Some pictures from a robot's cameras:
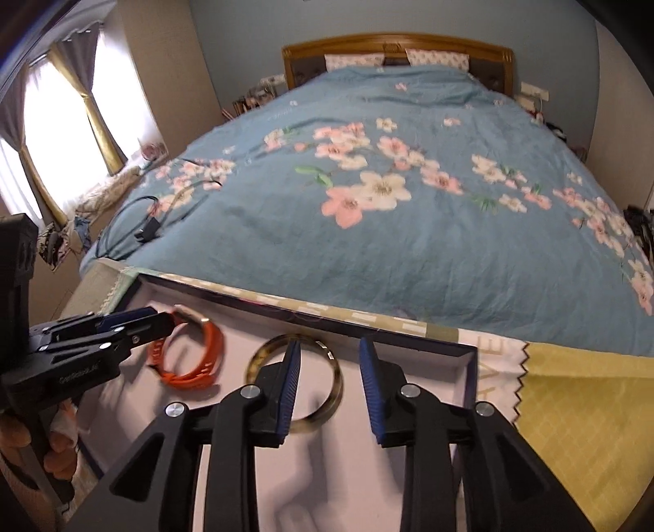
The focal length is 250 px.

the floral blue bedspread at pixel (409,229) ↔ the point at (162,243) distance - 447 millimetres
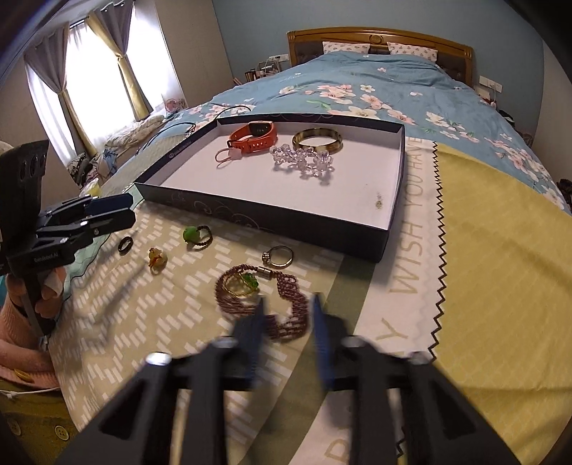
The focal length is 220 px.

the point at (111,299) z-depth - 157 millimetres
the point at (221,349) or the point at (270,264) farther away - the point at (270,264)
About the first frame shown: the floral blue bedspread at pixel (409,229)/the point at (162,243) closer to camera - the floral blue bedspread at pixel (409,229)
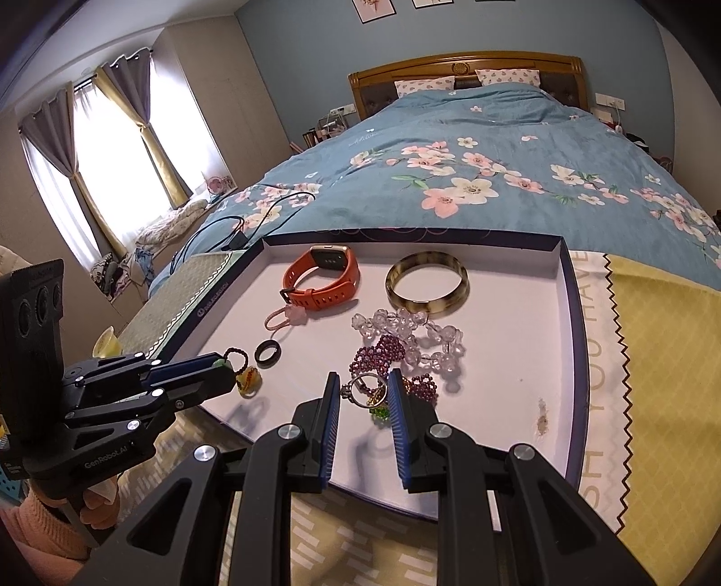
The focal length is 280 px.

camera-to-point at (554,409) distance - 114 millimetres
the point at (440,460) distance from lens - 71 millimetres
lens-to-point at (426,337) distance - 169 millimetres
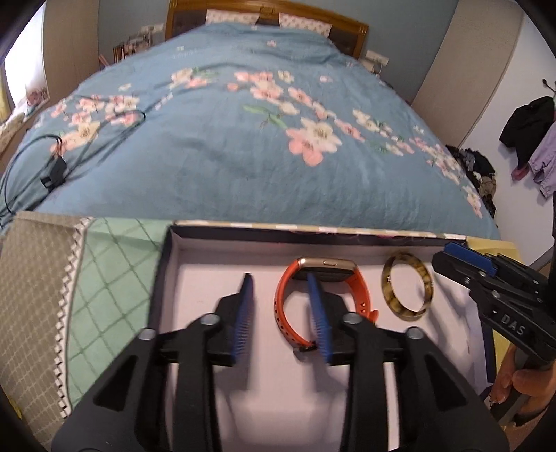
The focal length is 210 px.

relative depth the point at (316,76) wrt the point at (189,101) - 410 millimetres
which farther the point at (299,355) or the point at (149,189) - the point at (149,189)
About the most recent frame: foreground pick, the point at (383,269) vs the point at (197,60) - the point at (383,269)
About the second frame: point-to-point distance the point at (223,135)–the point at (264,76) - 2309 millimetres
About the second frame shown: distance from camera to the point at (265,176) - 222 millimetres
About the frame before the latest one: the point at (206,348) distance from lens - 234 millimetres
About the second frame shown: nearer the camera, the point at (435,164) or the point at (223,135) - the point at (435,164)
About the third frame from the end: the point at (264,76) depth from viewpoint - 1881 millimetres
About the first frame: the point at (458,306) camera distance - 266 millimetres
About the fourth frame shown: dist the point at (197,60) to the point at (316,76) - 502 millimetres
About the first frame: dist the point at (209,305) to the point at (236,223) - 228 millimetres
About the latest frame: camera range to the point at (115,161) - 256 millimetres
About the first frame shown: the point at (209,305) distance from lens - 186 millimetres
